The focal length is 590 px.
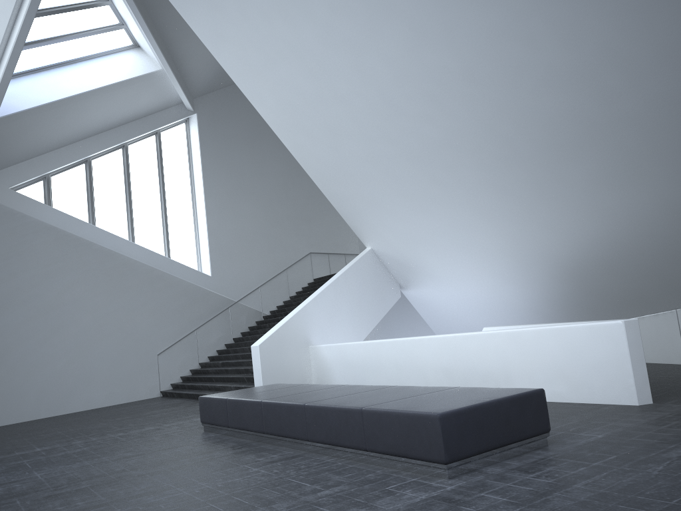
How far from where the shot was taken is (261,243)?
22.3 m

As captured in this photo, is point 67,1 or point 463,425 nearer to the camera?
point 463,425

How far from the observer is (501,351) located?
30.6 feet

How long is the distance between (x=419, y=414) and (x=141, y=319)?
47.1 ft

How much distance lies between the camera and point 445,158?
11405 mm

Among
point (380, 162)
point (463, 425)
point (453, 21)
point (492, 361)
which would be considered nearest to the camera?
point (463, 425)

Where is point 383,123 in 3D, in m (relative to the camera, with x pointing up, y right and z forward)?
(2.60, 0.84, 11.60)

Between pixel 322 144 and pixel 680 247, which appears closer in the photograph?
pixel 680 247

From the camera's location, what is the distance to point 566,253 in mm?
11786

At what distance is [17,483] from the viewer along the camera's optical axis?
7.17 metres

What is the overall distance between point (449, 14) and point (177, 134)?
578 inches

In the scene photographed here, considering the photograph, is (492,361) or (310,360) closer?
(492,361)

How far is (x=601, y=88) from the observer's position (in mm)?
7856

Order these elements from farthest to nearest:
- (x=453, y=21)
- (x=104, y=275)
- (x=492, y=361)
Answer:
(x=104, y=275) → (x=492, y=361) → (x=453, y=21)

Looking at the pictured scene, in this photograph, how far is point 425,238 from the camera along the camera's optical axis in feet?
49.2

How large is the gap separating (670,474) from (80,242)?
16.0 m

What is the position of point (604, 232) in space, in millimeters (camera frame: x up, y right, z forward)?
(408, 4691, 10492)

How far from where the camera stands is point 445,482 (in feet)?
16.6

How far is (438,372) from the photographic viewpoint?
1053 centimetres

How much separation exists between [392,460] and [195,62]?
1660cm

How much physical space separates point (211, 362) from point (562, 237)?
11511mm

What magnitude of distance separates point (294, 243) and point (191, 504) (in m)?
18.6

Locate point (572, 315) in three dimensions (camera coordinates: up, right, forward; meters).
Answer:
(-1.42, 5.49, 13.92)
